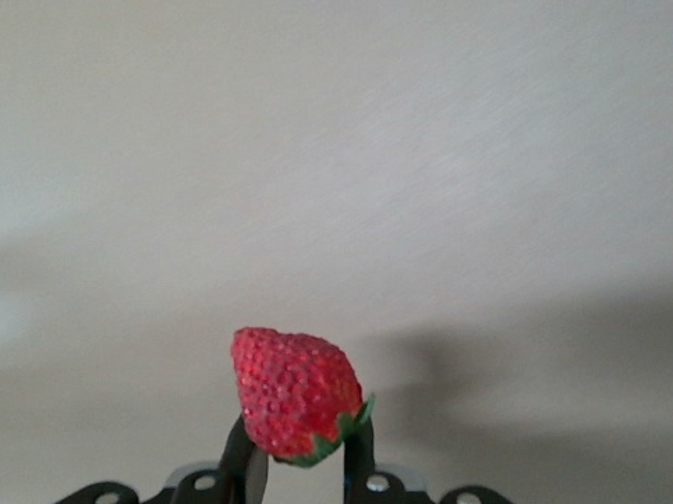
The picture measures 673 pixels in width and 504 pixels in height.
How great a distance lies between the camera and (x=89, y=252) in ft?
0.859

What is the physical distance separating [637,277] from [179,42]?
0.202 m

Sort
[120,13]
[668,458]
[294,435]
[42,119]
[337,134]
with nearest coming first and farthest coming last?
[294,435] < [668,458] < [337,134] < [120,13] < [42,119]

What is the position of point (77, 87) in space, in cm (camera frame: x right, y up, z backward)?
(-12.5, 8.0, -26.0)

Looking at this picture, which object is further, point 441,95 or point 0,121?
point 0,121

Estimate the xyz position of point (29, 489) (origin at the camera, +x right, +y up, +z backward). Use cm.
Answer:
(-16.4, -12.7, -28.9)

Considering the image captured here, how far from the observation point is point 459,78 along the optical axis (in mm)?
185

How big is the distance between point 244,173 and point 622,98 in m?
0.140

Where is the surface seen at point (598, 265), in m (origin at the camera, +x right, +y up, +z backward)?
(0.083, -0.004, -0.170)

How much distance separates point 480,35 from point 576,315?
9.9cm

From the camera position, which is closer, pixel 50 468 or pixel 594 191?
pixel 594 191

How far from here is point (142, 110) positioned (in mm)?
244

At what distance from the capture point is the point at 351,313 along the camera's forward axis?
0.675 ft

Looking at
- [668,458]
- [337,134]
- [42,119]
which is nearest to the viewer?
[668,458]

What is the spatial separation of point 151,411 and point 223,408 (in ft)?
0.136

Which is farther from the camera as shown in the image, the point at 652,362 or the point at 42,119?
the point at 42,119

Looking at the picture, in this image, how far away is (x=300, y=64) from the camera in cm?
21.0

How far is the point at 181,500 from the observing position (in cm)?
11.4

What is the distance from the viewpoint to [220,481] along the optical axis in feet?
0.393

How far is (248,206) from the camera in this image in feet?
0.730

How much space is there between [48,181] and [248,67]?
0.418 ft

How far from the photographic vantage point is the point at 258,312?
0.733ft

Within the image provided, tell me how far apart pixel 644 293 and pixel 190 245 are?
175mm
